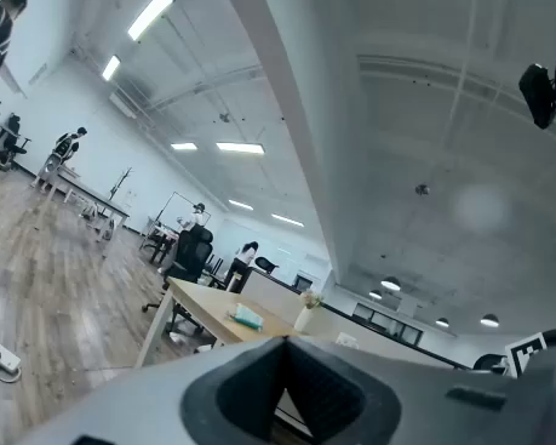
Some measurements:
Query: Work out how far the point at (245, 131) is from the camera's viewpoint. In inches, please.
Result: 161.5
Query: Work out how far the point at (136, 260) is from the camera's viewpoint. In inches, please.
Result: 117.9
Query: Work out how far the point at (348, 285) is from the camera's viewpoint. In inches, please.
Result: 234.4
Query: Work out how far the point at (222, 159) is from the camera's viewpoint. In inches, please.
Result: 222.2
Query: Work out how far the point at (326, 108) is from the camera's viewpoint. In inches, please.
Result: 60.3
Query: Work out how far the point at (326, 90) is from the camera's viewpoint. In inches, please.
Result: 56.2
